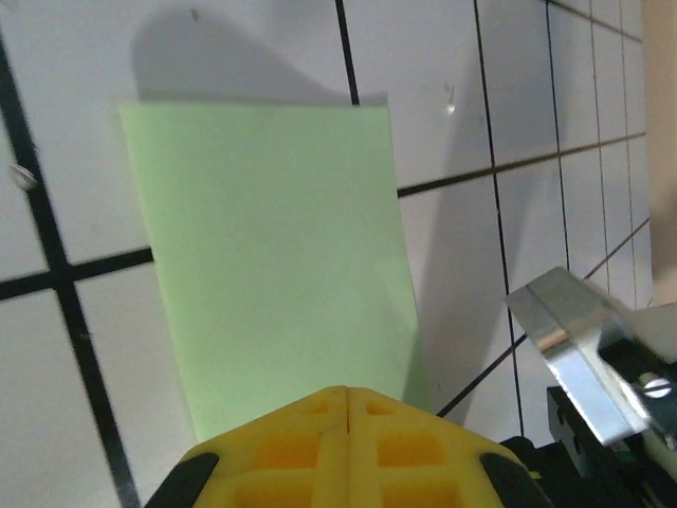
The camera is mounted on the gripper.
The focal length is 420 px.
Operator: Let me know the depth of the surface at <224, 391>.
Robot: 113 mm.
Operator: How far does the camera sit from the surface at <406, 199>?
Robot: 168 mm.
Operator: I'd like the distance from the camera to the surface at <420, 235>.
Robot: 174 mm.
